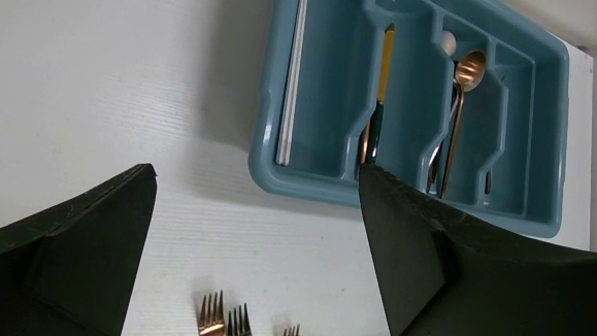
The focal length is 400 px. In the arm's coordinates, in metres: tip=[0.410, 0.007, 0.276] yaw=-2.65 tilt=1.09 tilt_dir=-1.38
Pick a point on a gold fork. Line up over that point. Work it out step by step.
Gold fork: at (210, 318)
Where the gripper would land: (124, 175)
Offset right in the image ≈ 0.089 m
Offset up in the image ≈ -0.144 m
Image right, in the arm's axes = (cos(yaw), sin(yaw)) = (cos(-2.65), sin(-2.65)) = (-0.882, -0.472)
Image up, in the arm's axes = (-sin(yaw), cos(yaw)) = (0.472, -0.882)
Move = offset right × image right + offset up × image up = 0.089 × (-0.882, -0.472) + (-0.144) × (0.472, -0.882) = (-0.146, 0.085) m
Target = tip + move = (0.410, 0.007) + (-0.146, 0.085) = (0.264, 0.092) m
Length of the move = √((-0.146)² + 0.085²) = 0.169 m
Already lined up (within 0.02 m)? 0.169 ≥ 0.02, so no
